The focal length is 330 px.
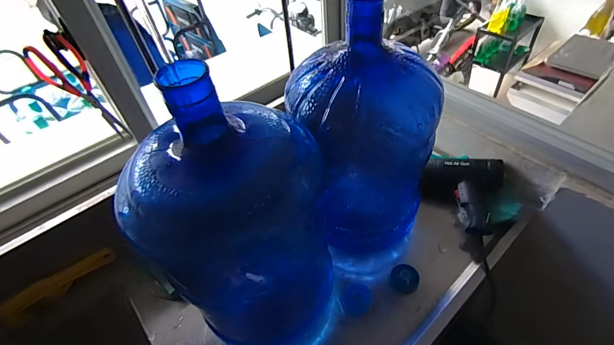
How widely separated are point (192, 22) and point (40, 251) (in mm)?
1794

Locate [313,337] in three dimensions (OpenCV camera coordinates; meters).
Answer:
(0.015, 0.302, 0.613)

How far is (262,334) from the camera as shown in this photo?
1.971 feet

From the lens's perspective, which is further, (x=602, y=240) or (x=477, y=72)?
(x=477, y=72)

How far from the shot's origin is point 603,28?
4.932 ft

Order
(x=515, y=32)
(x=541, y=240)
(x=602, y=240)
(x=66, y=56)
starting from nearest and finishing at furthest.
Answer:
(x=66, y=56) < (x=602, y=240) < (x=541, y=240) < (x=515, y=32)

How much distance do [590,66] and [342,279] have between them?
1260 millimetres

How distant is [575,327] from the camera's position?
79.6 cm

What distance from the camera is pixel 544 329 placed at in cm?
84.7

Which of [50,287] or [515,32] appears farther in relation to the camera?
[515,32]

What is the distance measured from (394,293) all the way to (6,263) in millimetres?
710

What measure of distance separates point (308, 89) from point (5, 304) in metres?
0.68

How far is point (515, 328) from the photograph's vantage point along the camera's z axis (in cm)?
89.3

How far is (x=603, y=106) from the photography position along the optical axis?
0.88m

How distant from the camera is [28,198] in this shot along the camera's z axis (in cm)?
69.6

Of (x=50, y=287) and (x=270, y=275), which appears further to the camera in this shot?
(x=50, y=287)

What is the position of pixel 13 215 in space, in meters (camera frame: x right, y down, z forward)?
(-0.558, 0.083, 0.679)

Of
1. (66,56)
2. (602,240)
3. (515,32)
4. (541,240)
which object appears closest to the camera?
(66,56)

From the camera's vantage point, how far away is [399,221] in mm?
681

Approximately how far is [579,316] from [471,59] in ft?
5.65

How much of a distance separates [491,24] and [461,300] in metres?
1.99

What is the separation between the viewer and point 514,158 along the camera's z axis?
2.362ft

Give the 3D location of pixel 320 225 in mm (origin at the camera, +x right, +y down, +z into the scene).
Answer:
(29, 100, 625)
